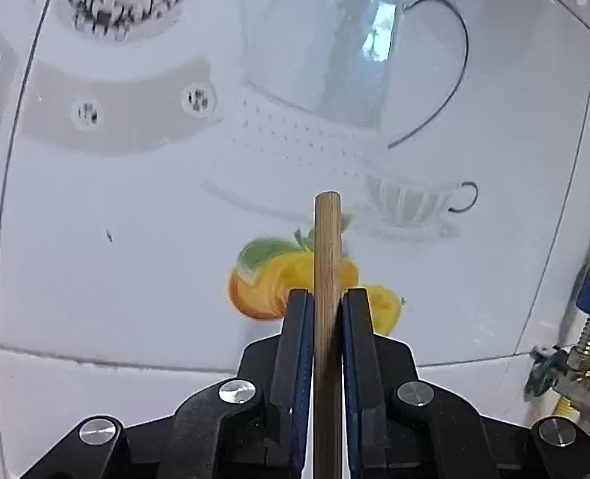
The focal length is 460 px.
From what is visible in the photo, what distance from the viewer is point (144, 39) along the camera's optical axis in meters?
0.153

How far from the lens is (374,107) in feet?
0.663

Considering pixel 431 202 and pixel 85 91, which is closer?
pixel 85 91

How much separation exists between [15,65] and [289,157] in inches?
4.61

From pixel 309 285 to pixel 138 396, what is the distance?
96mm

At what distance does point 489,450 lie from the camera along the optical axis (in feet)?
0.210

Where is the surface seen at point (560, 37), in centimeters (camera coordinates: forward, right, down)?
(24.5, 17.3, -12.8)

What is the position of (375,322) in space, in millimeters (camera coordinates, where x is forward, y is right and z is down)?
(242, 42, 45)

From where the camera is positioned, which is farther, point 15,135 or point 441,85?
point 441,85

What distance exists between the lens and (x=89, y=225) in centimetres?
16.6

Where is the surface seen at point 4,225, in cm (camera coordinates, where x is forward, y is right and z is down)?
(15.2, -11.1, -0.2)

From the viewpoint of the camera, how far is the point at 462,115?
226 millimetres

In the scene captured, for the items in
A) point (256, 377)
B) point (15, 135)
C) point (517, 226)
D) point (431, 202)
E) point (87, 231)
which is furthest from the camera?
point (517, 226)

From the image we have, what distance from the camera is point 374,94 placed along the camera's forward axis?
7.88 inches

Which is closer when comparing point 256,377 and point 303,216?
point 256,377

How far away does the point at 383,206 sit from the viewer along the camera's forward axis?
221mm

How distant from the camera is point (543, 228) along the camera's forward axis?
287 mm

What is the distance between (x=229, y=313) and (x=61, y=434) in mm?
103

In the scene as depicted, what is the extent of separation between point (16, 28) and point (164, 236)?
0.099m

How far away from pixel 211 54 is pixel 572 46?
24.5cm

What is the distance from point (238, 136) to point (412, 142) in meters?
0.089

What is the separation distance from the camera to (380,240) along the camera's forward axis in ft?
0.742

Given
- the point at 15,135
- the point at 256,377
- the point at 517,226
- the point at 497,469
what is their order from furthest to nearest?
the point at 517,226
the point at 15,135
the point at 256,377
the point at 497,469
